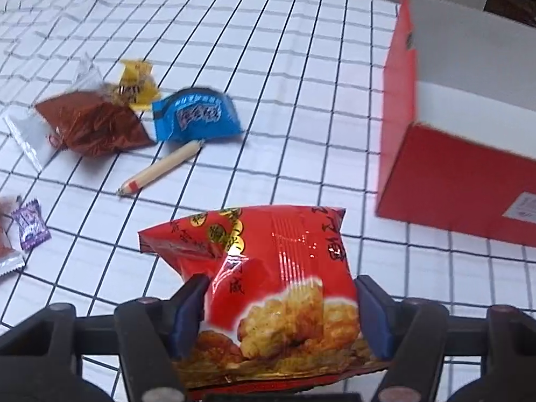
Question: If the red box at (514, 135) gets towed away from the middle of the image, which side goes last, right or left?
Answer: left

Question: Which image direction, right or left, takes a centred tool toward the red box at (514, 135)?
Answer: right

